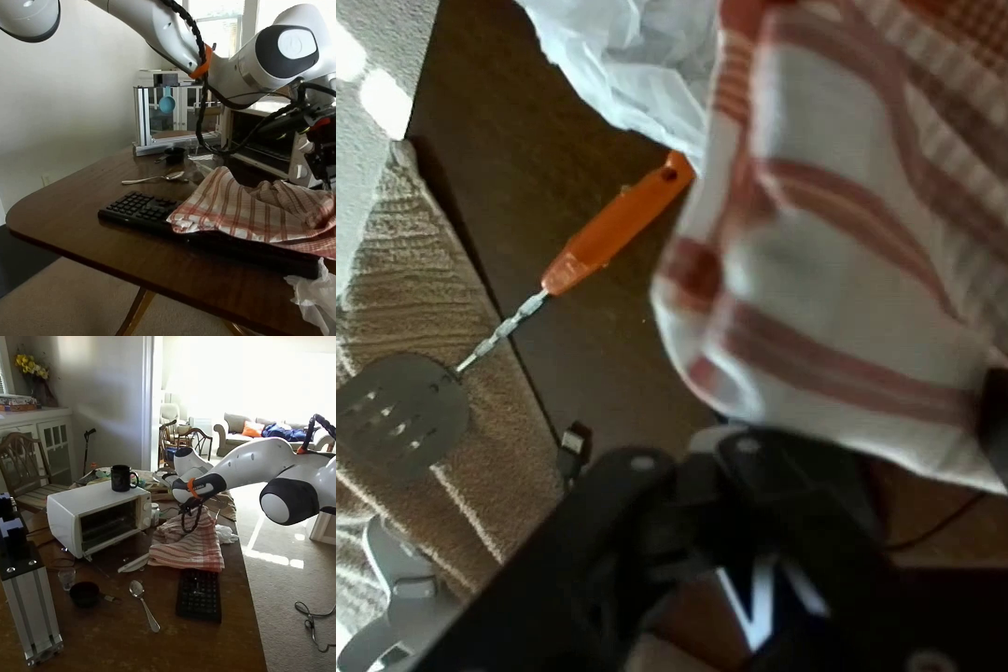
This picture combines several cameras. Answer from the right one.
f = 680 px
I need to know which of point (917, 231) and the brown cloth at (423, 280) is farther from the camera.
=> The brown cloth at (423, 280).
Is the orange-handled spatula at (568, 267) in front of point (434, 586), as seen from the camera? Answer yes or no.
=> Yes.
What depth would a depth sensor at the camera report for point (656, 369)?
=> 0.341m.
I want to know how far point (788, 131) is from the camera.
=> 0.129m.
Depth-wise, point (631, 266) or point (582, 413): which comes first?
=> Point (631, 266).
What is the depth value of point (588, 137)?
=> 0.290m.
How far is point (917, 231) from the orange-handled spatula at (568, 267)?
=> 0.196m.
